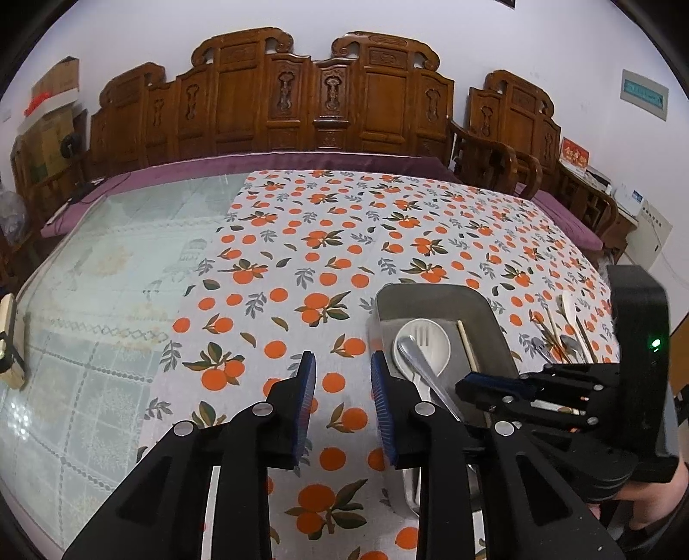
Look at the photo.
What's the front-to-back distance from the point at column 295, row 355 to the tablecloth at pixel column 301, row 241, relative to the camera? around 0.130 m
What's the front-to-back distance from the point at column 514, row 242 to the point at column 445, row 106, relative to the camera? around 0.553 m
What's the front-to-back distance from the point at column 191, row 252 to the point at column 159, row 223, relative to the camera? around 0.060 m
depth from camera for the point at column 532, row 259 around 0.416 m
